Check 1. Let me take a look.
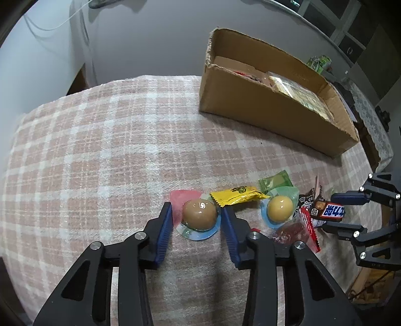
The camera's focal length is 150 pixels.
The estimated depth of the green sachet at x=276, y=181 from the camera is 148 millimetres.
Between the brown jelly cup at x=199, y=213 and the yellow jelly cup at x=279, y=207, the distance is 74 millimetres.
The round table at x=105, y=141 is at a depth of 136 millimetres.
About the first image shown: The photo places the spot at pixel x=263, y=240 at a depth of 71 millimetres.
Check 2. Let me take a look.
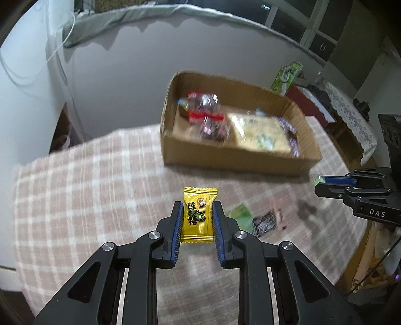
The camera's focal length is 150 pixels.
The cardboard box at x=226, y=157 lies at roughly 188 millimetres from the camera.
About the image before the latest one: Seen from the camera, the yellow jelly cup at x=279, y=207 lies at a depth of 123 millimetres.
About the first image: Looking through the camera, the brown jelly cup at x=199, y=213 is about 113 millimetres away.
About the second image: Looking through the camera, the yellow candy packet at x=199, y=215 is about 114 millimetres away.
